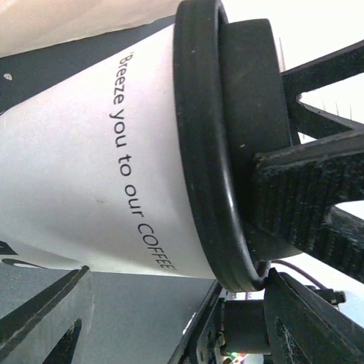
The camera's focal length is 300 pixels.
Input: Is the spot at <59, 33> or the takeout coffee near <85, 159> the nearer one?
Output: The takeout coffee near <85, 159>, I think.
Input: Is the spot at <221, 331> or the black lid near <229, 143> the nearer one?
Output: The black lid near <229, 143>, I think.
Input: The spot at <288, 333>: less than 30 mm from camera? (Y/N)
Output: N
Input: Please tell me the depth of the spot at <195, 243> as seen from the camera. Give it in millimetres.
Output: I'd say 67 mm.
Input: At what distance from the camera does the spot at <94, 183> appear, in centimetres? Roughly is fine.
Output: About 7 cm.
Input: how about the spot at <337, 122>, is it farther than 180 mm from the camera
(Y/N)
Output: N
